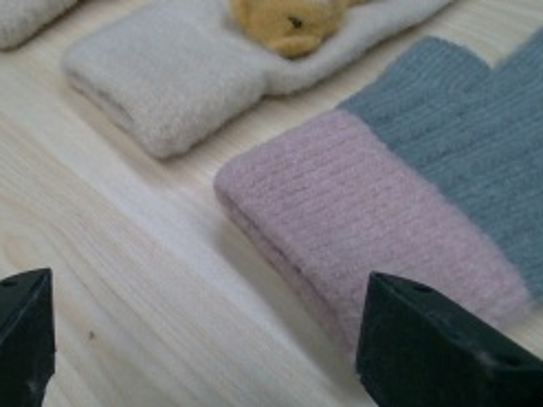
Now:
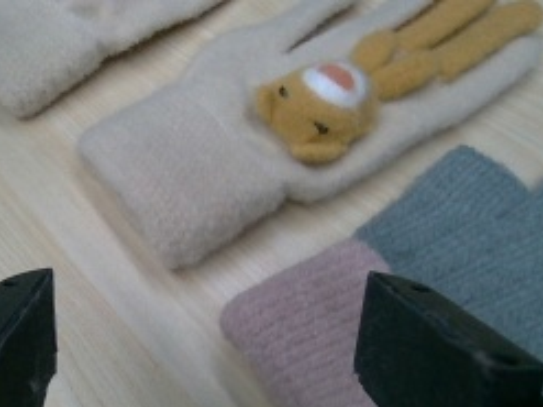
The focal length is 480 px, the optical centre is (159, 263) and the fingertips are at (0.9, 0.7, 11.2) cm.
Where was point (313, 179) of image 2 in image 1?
[291, 68]
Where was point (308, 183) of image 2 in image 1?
[287, 72]
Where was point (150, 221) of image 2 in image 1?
[140, 109]
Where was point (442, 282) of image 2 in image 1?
[420, 141]
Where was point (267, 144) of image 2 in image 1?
[245, 43]
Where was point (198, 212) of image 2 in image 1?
[186, 99]
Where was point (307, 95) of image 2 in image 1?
out of view
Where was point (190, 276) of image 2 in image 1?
[179, 166]
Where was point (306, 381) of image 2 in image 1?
[302, 223]
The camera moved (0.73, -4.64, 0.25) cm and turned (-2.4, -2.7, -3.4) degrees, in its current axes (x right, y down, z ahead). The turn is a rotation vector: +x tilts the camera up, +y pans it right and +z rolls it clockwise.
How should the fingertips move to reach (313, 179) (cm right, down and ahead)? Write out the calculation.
Same point in image 1: (291, 68)
Lens distortion: small
Corrected for the turn = (291, 68) rotated by (2.4, 2.7, 3.4) degrees = (331, 50)
Shift in y = 50 − 179 = -129 px
Pixels from centre = 50 − 263 = -213 px
Depth = (focal length × move down − pixels from centre × move ahead) ÷ shift = (480 × (-4.64) − (-213) × 0.25) ÷ (-129) = (-2227.2 − (-53.25)) ÷ (-129) = -2173.95 ÷ (-129) = 16.9 cm
Right of the camera = (x − centre x) × depth ÷ focal length = (313 − 159) × 16.9 ÷ 480 = 5.4 cm
Down from the camera = (y − centre y) × depth ÷ focal length = (179 − 263) × 16.9 ÷ 480 = -3.0 cm
From the fingertips = (right, down, depth) − fingertips = (5.4, -3.0, 16.9) − (0.9, 0.7, 11.2) = (4.5, -3.7, 5.7) cm
Between the fingers? no
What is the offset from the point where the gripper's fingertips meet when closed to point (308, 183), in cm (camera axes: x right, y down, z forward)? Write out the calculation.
Same point in image 1: (287, 72)
Lens distortion: small
Corrected for the turn = (287, 72) rotated by (2.4, 2.7, 3.4) degrees = (326, 54)
Shift in y = 54 − 183 = -129 px
Pixels from centre = 54 − 263 = -209 px
Depth = (focal length × move down − pixels from centre × move ahead) ÷ shift = (480 × (-4.64) − (-209) × 0.25) ÷ (-129) = (-2227.2 − (-52.25)) ÷ (-129) = -2174.95 ÷ (-129) = 16.9 cm
Right of the camera = (x − centre x) × depth ÷ focal length = (308 − 159) × 16.9 ÷ 480 = 5.2 cm
Down from the camera = (y − centre y) × depth ÷ focal length = (183 − 263) × 16.9 ÷ 480 = -2.8 cm
From the fingertips = (right, down, depth) − fingertips = (5.2, -2.8, 16.9) − (0.9, 0.7, 11.2) = (4.3, -3.5, 5.7) cm
Between the fingers? no
